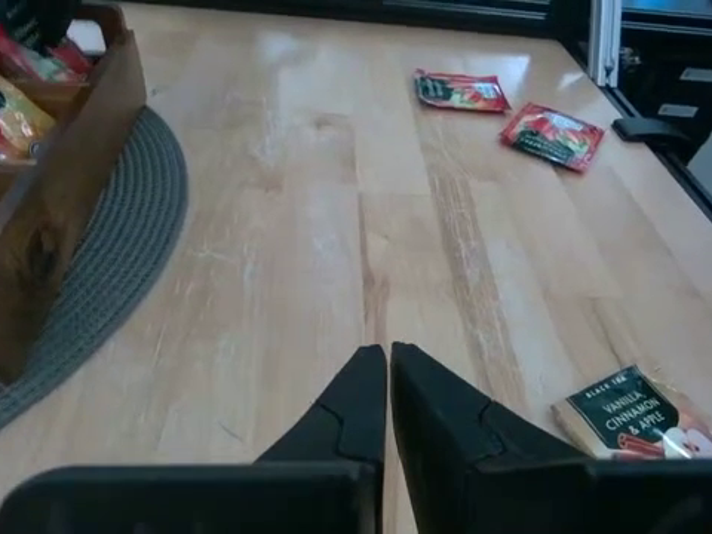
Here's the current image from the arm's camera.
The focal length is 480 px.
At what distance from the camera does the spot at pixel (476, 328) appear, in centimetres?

23.5 centimeters

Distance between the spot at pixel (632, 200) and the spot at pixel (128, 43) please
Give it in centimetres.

34.9 centimeters

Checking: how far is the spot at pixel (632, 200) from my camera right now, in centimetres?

32.6 centimeters

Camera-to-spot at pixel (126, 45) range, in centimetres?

30.4 centimeters

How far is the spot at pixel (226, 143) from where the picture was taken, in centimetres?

32.5 centimeters

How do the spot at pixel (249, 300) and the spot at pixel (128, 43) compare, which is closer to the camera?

the spot at pixel (249, 300)

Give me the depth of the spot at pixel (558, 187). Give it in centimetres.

32.9 centimeters

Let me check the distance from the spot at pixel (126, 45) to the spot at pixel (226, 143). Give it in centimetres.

8.6 centimeters

